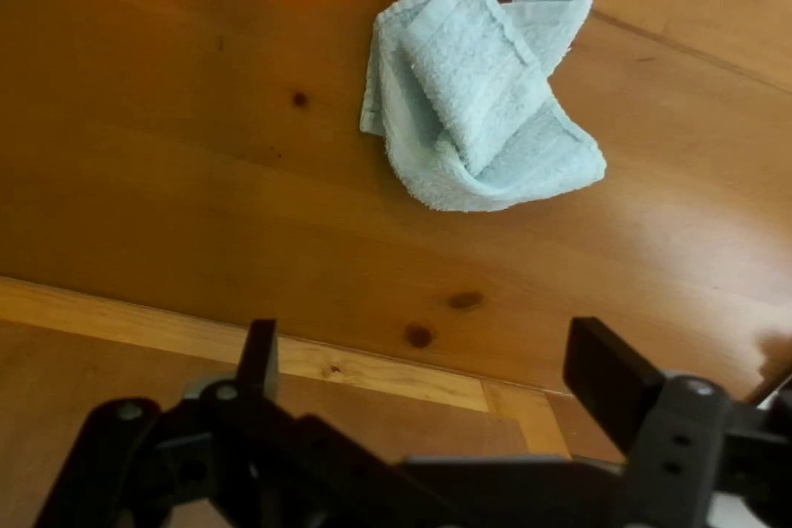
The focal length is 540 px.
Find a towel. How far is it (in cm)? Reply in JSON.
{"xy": [489, 149], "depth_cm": 33.8}
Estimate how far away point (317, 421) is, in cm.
9.9
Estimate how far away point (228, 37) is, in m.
0.335
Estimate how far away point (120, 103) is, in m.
0.354
